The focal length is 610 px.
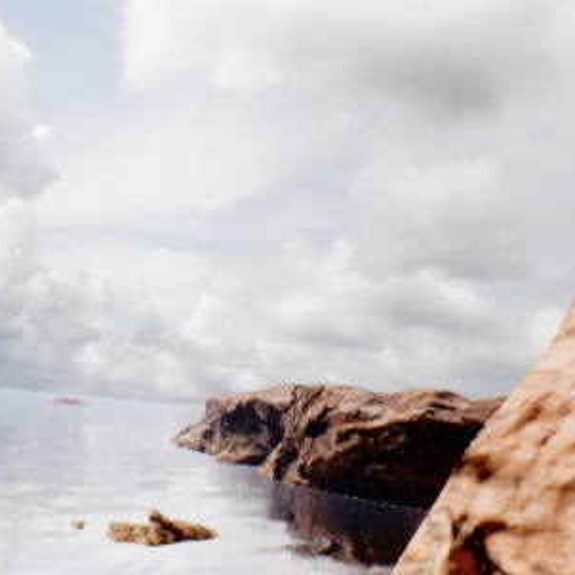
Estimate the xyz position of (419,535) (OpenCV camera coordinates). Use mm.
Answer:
(6875, 13785, 37137)

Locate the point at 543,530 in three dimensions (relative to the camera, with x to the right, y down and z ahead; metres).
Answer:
(12.43, 12.14, 34.64)

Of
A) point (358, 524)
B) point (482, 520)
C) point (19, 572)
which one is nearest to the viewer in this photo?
point (482, 520)

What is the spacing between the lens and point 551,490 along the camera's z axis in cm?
3536

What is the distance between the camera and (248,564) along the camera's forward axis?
5081 cm

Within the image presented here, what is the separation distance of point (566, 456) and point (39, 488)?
5976cm

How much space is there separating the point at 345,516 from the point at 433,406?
18196 mm

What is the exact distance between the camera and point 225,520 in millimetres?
66176

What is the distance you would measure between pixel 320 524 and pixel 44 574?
114ft

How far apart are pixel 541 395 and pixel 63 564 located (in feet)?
114

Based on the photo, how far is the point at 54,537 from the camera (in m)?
51.3

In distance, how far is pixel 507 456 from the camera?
3764cm

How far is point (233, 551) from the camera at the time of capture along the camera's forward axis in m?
54.5

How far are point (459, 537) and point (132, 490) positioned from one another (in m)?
52.3

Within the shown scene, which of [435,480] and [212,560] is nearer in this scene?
[212,560]

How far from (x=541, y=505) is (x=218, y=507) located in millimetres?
45804

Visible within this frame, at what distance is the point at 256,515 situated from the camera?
233ft

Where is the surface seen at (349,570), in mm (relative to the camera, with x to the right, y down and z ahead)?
(4290, 22822, 53136)

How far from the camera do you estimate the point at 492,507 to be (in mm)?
36658

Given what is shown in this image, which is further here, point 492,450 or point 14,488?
point 14,488

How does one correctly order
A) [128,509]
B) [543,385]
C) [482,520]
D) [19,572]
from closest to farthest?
[482,520], [543,385], [19,572], [128,509]

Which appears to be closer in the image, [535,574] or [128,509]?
[535,574]

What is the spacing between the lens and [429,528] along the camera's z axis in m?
36.4
